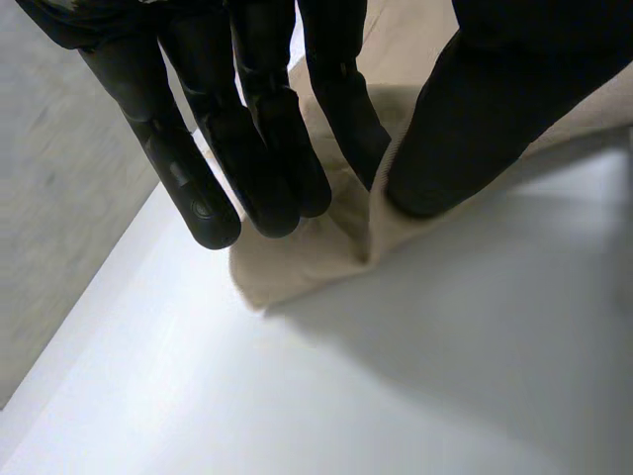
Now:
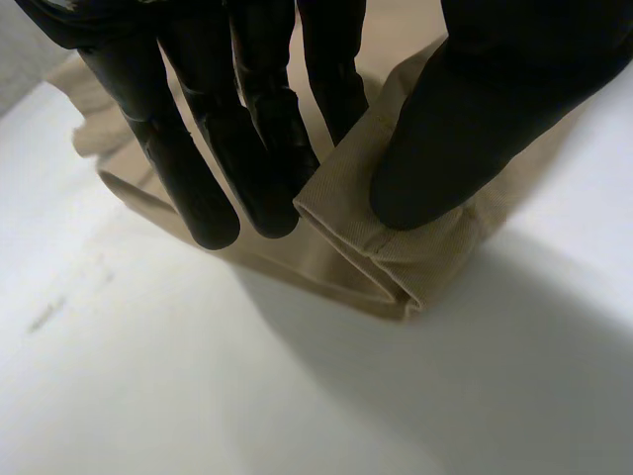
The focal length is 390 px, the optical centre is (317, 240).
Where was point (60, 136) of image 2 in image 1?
[167, 338]
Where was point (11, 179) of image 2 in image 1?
[102, 436]
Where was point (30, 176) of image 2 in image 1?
[134, 438]
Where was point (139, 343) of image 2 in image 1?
out of view
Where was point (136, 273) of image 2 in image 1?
out of view
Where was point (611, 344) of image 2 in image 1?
out of view
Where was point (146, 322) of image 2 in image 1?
out of view
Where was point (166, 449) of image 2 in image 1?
out of view
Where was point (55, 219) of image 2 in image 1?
out of view
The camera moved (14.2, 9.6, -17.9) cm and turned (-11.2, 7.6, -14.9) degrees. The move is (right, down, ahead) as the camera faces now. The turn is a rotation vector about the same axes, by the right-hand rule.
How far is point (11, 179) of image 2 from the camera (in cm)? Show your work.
Same point in image 1: (102, 436)
Lens distortion: small
Without the rotation = (102, 436) rotated by (11.2, -7.6, 14.9) degrees = (10, 294)
Shift in y = 294 - 179 = 115 px
Pixels from centre = 294 - 240 = 54 px
Depth = (focal length * move down - pixels from centre * move ahead) / shift = (390 * 9.6 - 54 * (-17.9)) / 115 = (3744 - (-966.6)) / 115 = 4710.6 / 115 = 41.0 cm
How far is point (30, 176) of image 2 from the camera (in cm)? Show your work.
Same point in image 1: (134, 438)
Lens distortion: small
Without the rotation = (134, 438) rotated by (11.2, -7.6, 14.9) degrees = (45, 303)
Shift in y = 303 - 176 = 127 px
Pixels from centre = 303 - 240 = 63 px
Depth = (focal length * move down - pixels from centre * move ahead) / shift = (390 * 9.6 - 63 * (-17.9)) / 127 = (3744 - (-1127.7)) / 127 = 4871.7 / 127 = 38.4 cm
